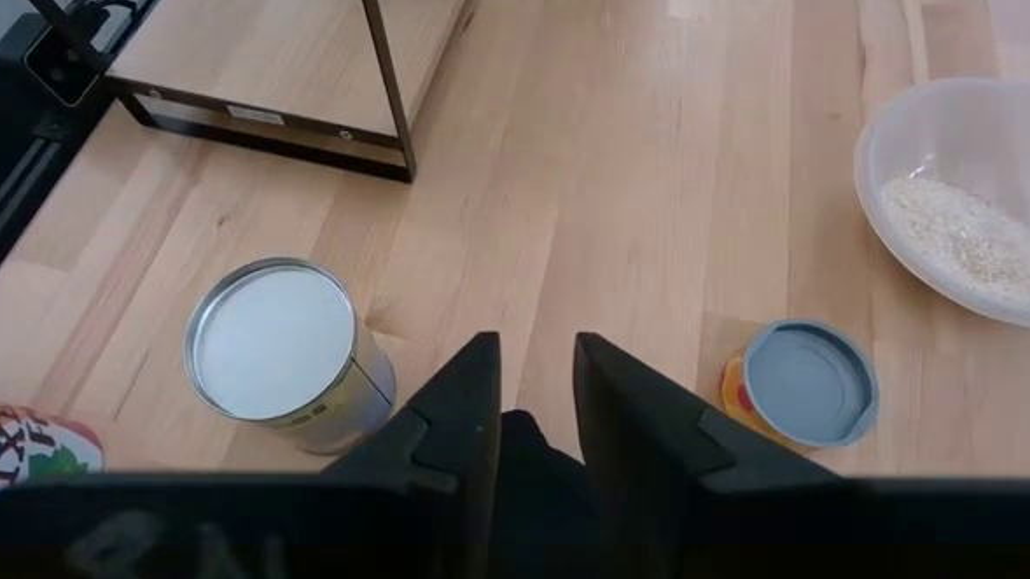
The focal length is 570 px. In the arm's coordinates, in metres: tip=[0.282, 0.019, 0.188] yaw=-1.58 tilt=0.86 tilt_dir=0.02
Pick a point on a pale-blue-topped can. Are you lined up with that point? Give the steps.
Pale-blue-topped can: at (801, 382)
Spot straight below the gripper: (520, 490)
Error right in the picture ~ 0.140 m
Error up in the picture ~ 0.051 m
Picture right, in the arm's axes = (cos(yaw), sin(yaw)) = (cos(-1.58), sin(-1.58)) = (-0.009, -1.000)
Picture up, in the arm's axes = (-sin(yaw), cos(yaw)) = (1.000, -0.009)
Move = error right * picture right + error up * picture up = 0.140 * (-0.009, -1.000) + 0.051 * (1.000, -0.009) = (0.050, -0.140) m
Target = tip + move = (0.282, 0.019) + (0.050, -0.140) = (0.332, -0.121) m
Distance to move = sqrt(0.050**2 + (-0.140)**2) = 0.149 m
Lined up (within 0.02 m)? 0.149 >= 0.02, so no
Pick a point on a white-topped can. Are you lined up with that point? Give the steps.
White-topped can: at (273, 341)
Spot straight below the gripper: (520, 490)
Error right in the picture ~ -0.099 m
Error up in the picture ~ 0.047 m
Picture right, in the arm's axes = (cos(yaw), sin(yaw)) = (cos(-1.58), sin(-1.58)) = (-0.009, -1.000)
Picture up, in the arm's axes = (-sin(yaw), cos(yaw)) = (1.000, -0.009)
Move = error right * picture right + error up * picture up = -0.099 * (-0.009, -1.000) + 0.047 * (1.000, -0.009) = (0.048, 0.099) m
Target = tip + move = (0.282, 0.019) + (0.048, 0.099) = (0.330, 0.118) m
Distance to move = sqrt(0.048**2 + 0.099**2) = 0.110 m
Lined up (within 0.02 m)? 0.110 >= 0.02, so no
